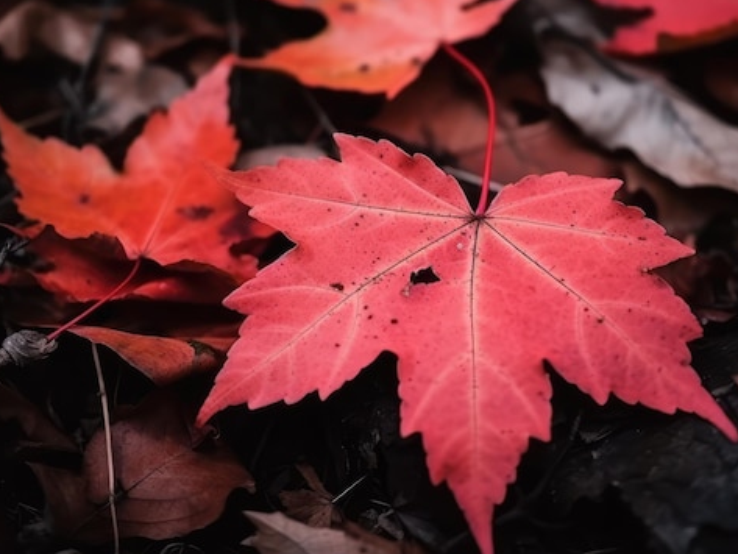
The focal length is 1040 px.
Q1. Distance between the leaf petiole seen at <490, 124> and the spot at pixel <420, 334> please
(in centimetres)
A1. 4.8

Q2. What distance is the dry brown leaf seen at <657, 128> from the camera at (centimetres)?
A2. 21.4

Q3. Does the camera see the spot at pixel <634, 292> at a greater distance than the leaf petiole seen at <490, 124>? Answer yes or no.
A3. no

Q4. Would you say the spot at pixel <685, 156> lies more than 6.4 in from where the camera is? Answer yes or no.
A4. yes

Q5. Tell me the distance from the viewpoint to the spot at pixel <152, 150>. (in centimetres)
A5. 20.3

